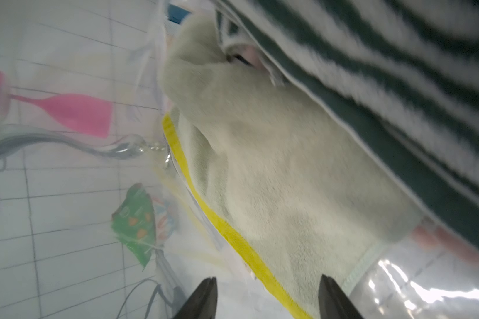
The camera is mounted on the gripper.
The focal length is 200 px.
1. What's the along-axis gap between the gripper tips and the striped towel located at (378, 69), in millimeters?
Approx. 52mm.
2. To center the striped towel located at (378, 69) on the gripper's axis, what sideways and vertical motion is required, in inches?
2.2in right and 3.5in up.
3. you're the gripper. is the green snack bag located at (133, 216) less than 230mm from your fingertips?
No.
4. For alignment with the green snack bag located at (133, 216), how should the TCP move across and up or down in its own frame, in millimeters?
272mm left and 156mm down.
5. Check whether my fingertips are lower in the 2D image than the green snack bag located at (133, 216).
Yes.
